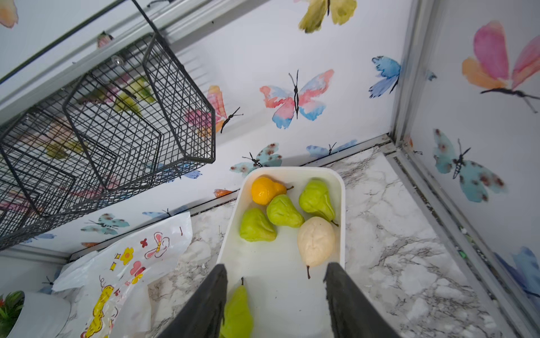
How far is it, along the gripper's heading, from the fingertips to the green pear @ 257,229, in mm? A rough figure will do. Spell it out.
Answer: two hundred fifty-six millimetres
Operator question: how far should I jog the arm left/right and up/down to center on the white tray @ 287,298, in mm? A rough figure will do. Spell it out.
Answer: right thirty-one millimetres / down two hundred ninety-nine millimetres
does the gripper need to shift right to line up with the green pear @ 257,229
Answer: no
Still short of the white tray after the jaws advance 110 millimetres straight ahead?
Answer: yes
